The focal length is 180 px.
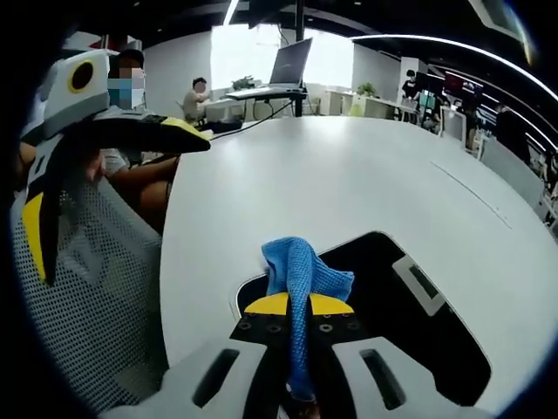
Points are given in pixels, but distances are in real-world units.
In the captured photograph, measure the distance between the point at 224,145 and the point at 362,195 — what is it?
0.329 m

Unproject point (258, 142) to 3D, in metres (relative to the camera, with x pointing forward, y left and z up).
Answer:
(0.397, 0.072, 0.158)

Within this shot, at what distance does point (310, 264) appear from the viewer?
0.391ft

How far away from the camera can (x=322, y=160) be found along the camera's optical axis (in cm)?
32.2

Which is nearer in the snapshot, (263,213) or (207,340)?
(207,340)

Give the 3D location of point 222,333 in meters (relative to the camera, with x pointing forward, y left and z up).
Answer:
(0.106, 0.049, -0.089)

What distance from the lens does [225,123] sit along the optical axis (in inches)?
19.17

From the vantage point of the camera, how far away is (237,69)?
2968mm

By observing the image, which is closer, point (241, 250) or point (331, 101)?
point (241, 250)

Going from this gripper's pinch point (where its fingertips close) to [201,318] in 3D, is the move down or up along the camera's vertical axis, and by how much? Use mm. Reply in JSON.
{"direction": "down", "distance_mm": 27}

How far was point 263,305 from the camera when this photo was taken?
0.285 ft

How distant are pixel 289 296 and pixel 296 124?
1.817 ft

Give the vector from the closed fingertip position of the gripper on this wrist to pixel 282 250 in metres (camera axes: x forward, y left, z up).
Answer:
(0.008, 0.017, 0.027)

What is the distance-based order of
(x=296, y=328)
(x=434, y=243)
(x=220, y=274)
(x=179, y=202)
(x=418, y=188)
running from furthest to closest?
1. (x=418, y=188)
2. (x=179, y=202)
3. (x=434, y=243)
4. (x=220, y=274)
5. (x=296, y=328)

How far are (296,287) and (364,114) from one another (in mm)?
3832

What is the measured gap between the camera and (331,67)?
143.01 inches

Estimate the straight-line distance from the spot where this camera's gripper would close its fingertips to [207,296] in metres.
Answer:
0.081

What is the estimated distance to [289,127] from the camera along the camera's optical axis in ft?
1.652

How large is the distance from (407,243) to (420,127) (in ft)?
3.531

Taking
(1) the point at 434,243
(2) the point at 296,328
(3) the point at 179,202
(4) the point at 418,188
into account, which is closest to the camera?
(2) the point at 296,328

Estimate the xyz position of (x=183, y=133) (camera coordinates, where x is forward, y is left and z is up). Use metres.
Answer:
(0.119, 0.085, 0.062)

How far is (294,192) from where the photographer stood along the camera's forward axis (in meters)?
0.240

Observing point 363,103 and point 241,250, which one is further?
point 363,103

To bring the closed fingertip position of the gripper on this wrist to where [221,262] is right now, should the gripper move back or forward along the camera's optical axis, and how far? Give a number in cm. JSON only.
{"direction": "forward", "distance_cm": 2.8}

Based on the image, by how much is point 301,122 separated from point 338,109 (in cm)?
409.9

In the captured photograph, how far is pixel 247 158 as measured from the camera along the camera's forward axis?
0.328 meters

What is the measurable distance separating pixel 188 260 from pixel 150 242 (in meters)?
0.065
